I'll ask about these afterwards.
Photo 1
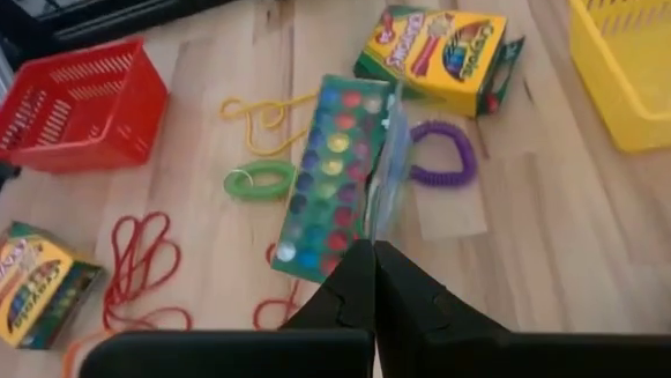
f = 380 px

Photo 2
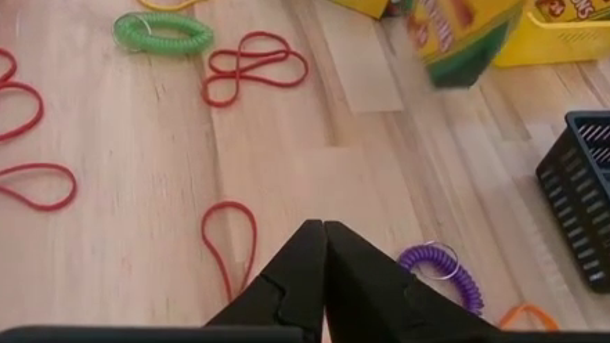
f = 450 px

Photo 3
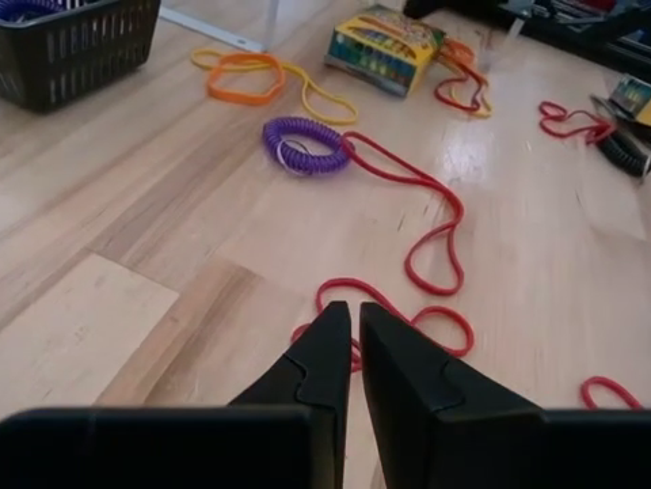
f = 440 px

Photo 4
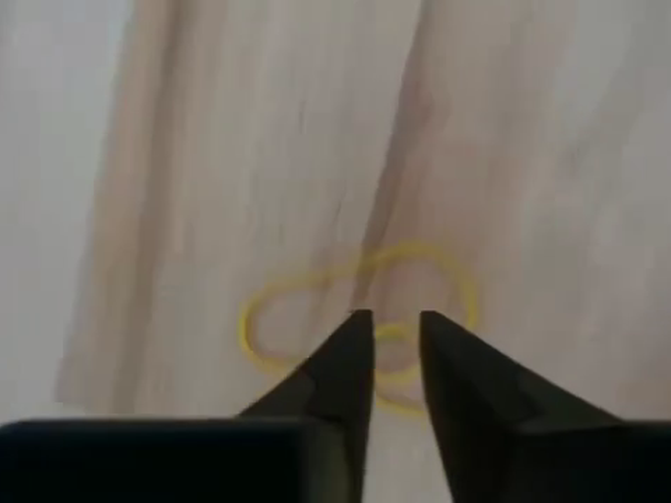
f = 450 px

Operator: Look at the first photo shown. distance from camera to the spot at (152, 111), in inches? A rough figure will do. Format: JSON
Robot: {"value_in": 14}
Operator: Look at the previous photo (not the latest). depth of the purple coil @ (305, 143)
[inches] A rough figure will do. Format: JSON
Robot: {"value_in": 11}
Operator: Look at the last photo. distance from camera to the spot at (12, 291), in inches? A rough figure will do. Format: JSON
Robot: {"value_in": 6}
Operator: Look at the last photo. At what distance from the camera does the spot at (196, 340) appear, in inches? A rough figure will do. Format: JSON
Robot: {"value_in": 6}
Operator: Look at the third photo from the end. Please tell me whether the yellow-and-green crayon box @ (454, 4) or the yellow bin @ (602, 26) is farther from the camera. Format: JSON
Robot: {"value": "yellow bin"}
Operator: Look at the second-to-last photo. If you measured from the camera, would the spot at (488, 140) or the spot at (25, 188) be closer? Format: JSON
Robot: {"value": "spot at (25, 188)"}
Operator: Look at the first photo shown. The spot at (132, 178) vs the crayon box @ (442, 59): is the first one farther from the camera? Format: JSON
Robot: {"value": true}
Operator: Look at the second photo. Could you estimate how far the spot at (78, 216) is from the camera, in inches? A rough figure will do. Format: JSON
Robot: {"value_in": 9}
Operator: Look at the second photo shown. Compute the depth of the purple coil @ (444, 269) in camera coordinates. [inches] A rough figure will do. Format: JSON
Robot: {"value_in": 10}
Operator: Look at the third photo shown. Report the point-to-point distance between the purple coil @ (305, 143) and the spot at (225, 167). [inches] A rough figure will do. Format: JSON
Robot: {"value_in": 2}
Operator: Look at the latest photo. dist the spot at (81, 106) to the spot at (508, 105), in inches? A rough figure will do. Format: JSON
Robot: {"value_in": 6}
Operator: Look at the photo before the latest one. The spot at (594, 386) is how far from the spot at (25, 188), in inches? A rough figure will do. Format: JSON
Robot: {"value_in": 11}
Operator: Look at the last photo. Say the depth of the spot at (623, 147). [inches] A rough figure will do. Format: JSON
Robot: {"value_in": 5}
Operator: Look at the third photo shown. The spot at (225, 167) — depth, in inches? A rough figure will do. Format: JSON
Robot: {"value_in": 9}
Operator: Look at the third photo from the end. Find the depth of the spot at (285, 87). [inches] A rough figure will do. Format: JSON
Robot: {"value_in": 12}
